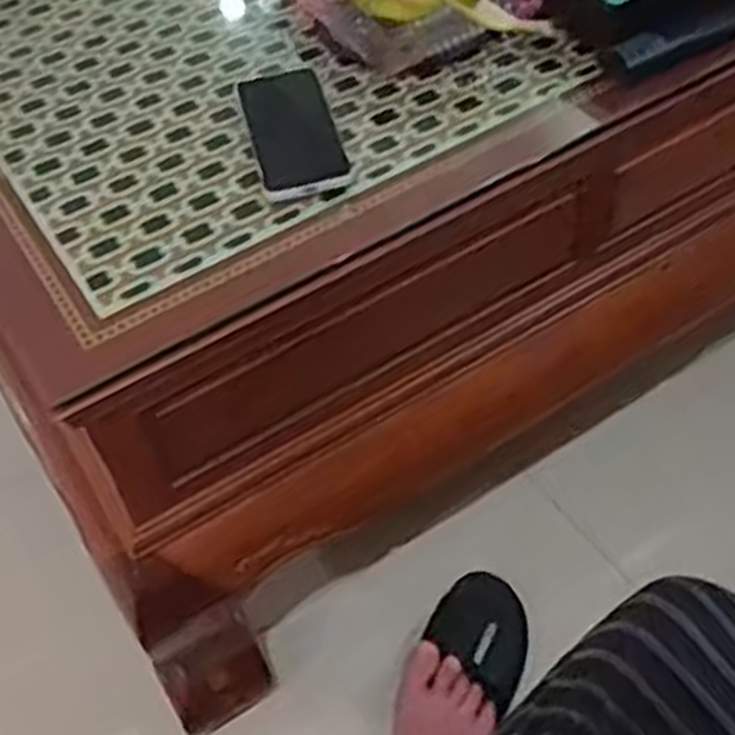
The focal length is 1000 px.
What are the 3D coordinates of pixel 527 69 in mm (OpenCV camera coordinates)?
(139, -260, 872)

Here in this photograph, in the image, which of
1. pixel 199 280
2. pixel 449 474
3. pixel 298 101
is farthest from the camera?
pixel 449 474

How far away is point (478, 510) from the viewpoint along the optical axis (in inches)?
46.41

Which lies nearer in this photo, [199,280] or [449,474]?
[199,280]

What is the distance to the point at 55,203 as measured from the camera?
0.815m

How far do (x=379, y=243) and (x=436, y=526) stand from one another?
439 millimetres

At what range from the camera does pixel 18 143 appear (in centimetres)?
86.6

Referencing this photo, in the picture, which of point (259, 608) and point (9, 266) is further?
point (259, 608)

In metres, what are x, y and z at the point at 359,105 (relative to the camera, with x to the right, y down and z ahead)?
(-0.007, -0.225, 0.860)

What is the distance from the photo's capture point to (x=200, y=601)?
86.5 centimetres

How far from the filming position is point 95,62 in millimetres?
936

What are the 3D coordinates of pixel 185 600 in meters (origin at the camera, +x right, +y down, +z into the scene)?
(-0.155, 0.198, 0.858)

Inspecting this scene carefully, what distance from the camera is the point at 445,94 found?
34.06 inches

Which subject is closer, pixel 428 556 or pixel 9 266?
pixel 9 266

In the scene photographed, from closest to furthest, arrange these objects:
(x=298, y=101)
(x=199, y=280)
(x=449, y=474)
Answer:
(x=199, y=280) → (x=298, y=101) → (x=449, y=474)

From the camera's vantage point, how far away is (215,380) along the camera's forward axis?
80.0 cm

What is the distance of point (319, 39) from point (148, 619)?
538mm

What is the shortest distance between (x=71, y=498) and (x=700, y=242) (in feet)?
2.339

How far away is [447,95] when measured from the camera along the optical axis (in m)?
0.863

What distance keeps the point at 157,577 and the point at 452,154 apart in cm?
42.7

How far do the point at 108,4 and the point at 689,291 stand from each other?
0.691 metres

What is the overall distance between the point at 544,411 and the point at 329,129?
462mm

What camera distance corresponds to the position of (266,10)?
3.150ft
